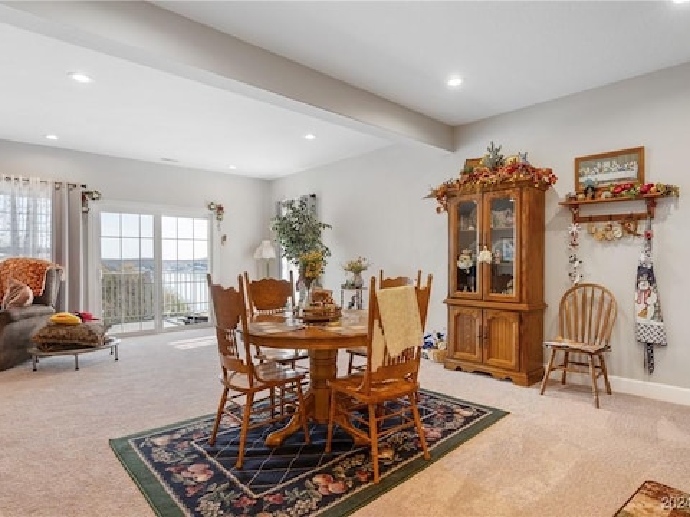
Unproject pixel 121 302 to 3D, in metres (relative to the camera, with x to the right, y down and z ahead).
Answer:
(-3.22, 0.63, 6.11)

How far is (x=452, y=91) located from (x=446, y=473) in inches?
119

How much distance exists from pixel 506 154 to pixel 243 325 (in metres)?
3.17

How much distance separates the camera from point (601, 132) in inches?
131

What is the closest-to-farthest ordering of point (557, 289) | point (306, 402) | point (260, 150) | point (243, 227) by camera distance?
point (306, 402) < point (557, 289) < point (260, 150) < point (243, 227)

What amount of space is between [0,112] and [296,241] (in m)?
3.46

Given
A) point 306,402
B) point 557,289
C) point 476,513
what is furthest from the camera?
point 557,289

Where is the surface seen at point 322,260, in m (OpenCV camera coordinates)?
(-0.14, 0.01, 2.78)

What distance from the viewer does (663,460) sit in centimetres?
211

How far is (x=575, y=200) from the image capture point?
3.40m

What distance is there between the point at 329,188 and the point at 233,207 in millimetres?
1943

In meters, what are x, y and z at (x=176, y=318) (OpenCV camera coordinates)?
(-2.66, 0.95, 6.63)

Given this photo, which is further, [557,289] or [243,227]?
[243,227]

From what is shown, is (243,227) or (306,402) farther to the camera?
(243,227)

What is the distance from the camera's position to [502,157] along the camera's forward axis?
3.70 m

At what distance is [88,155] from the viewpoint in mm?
5768

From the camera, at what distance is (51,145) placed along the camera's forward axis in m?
5.46

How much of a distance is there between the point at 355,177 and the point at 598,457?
4.39 meters

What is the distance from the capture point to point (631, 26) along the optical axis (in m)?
2.46

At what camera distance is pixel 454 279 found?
3964 millimetres

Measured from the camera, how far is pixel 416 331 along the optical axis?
2.22 meters

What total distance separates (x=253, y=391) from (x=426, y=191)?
129 inches

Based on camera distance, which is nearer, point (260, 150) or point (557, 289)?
point (557, 289)
